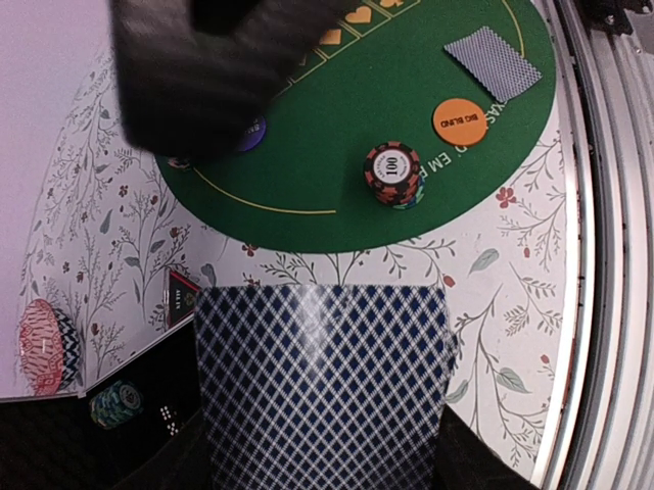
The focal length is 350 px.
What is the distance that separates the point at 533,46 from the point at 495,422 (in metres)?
0.358

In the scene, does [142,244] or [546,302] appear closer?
[546,302]

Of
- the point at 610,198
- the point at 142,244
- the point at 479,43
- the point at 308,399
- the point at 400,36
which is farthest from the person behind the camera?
the point at 142,244

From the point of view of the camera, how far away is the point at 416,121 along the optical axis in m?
0.293

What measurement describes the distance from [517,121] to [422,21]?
153 mm

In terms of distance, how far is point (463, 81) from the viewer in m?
0.289

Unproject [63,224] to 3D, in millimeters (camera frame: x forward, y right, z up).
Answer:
(401, -370, 23)

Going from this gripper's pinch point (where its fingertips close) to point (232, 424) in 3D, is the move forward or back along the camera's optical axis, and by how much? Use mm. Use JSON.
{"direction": "back", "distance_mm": 21}

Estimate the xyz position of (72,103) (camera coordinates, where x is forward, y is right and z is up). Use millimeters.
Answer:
(468, -442, 240)

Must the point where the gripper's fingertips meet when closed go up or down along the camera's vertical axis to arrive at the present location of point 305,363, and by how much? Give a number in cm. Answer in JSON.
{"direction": "up", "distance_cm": 2.5}

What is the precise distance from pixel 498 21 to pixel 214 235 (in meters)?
0.375

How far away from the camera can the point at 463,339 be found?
0.248 metres

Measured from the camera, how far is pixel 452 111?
0.933 feet

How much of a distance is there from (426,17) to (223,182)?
0.281m

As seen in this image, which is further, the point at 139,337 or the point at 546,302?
the point at 139,337

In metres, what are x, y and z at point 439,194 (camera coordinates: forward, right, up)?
(0.275, 0.095, 0.038)

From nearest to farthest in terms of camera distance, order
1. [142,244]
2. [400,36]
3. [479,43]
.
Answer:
[479,43], [400,36], [142,244]

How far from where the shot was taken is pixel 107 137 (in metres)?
0.409

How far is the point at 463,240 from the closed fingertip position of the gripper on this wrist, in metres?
0.210

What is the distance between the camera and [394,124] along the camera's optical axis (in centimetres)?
29.8

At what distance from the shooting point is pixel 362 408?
0.237 feet

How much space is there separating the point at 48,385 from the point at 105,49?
55.1cm

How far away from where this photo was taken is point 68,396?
0.277 meters

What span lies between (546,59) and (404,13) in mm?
161

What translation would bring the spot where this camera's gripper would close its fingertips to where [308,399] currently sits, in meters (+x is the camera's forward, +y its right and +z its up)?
(-0.021, -0.004, 0.016)

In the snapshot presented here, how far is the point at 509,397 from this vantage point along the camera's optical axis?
228 millimetres

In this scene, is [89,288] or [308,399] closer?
[308,399]
